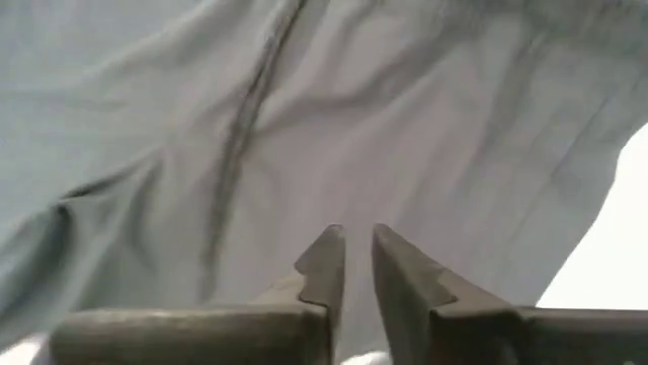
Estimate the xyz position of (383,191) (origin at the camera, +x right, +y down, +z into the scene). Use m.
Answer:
(0.038, 0.004, 0.220)

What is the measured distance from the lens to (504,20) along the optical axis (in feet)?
0.733

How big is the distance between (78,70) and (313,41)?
0.676 ft

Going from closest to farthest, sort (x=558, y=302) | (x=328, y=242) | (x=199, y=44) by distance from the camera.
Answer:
(x=328, y=242), (x=558, y=302), (x=199, y=44)

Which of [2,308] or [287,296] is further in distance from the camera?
[2,308]

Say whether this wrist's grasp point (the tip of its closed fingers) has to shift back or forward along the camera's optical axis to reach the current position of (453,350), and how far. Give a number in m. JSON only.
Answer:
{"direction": "back", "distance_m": 0.057}

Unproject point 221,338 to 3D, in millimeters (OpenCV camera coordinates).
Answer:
(-11, 17, 35)

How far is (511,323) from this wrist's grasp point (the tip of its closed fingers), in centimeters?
7.2

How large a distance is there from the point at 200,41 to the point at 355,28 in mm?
125

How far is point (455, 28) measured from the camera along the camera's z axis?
0.752 feet

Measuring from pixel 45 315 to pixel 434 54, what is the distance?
0.341 metres

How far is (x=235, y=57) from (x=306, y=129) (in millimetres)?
82

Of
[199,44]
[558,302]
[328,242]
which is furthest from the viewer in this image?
[199,44]

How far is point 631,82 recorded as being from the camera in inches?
8.04

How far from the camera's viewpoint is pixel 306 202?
0.228 meters

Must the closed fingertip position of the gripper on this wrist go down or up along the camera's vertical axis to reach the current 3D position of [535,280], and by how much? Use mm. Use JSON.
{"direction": "down", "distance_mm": 39}

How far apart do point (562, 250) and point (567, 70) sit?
118mm

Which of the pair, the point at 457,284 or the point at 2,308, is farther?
the point at 2,308

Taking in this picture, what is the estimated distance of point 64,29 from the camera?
0.290 metres

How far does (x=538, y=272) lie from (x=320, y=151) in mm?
157

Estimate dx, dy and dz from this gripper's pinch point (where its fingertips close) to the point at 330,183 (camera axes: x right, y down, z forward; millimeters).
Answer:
(-7, -19, 118)

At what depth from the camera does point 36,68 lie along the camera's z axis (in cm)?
28.4

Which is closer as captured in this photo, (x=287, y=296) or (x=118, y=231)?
(x=287, y=296)

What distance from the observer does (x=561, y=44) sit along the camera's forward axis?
0.217m

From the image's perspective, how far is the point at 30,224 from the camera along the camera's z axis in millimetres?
248

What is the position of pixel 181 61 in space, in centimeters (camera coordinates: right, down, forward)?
(-11.6, -9.9, 26.3)

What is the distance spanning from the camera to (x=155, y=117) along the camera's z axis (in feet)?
0.841
